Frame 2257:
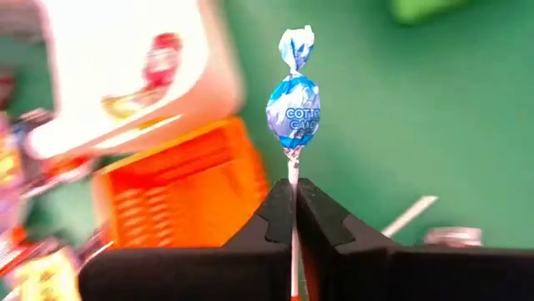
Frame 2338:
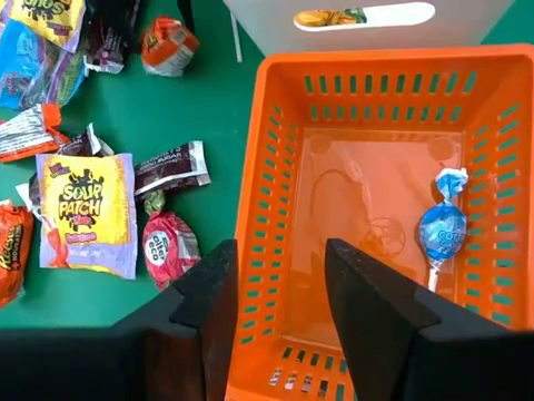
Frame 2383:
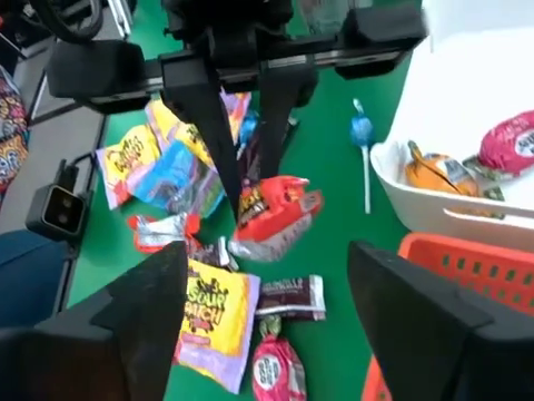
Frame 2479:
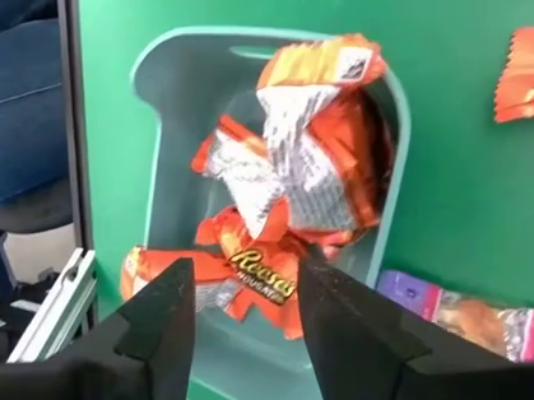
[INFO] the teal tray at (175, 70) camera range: 164 mm
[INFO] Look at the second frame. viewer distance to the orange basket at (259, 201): 172 mm
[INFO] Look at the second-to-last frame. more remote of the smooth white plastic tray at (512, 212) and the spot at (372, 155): The spot at (372, 155)
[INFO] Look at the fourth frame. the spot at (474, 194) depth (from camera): 171 mm
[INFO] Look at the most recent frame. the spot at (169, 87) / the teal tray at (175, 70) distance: 9 mm
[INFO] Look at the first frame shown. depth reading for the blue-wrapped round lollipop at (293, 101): 95 mm
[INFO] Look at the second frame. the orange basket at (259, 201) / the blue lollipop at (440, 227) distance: 86 mm
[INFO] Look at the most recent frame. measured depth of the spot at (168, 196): 191 mm
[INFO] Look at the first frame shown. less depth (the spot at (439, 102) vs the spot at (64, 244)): The spot at (439, 102)
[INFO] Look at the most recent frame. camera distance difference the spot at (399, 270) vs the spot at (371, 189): 40 mm
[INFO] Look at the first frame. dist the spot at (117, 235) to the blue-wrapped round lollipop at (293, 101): 160 mm
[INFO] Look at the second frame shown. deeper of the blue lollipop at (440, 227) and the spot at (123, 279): The spot at (123, 279)
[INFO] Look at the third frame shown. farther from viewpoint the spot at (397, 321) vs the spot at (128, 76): The spot at (128, 76)
